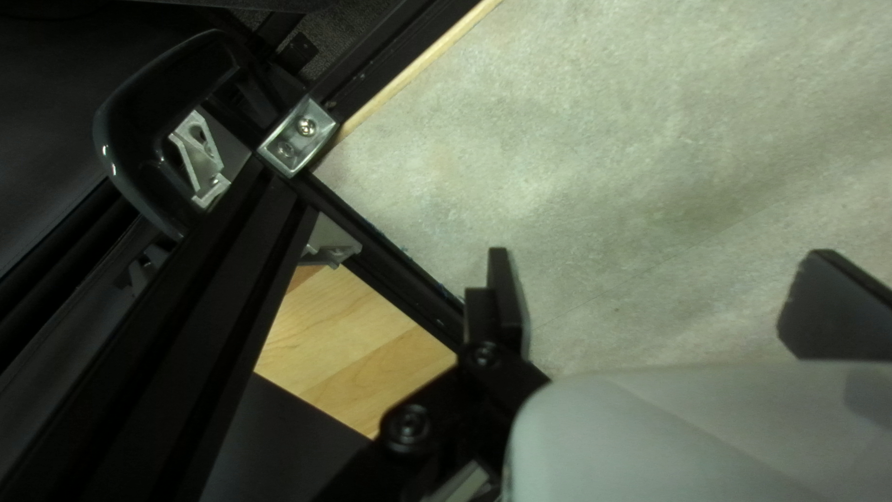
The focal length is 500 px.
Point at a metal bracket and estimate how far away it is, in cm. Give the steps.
Location: (304, 129)
Edge pixels: (273, 164), (324, 110)
Size in pixels = √((324 − 273)² + (164 − 110)²) = 74 px
True size ≈ 3.4 cm
Depth = focal length × true size / size in pixels = 500 × 3.4 / 74 = 23.0 cm
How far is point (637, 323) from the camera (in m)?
0.32
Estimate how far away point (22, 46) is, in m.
0.63
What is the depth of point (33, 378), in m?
0.44
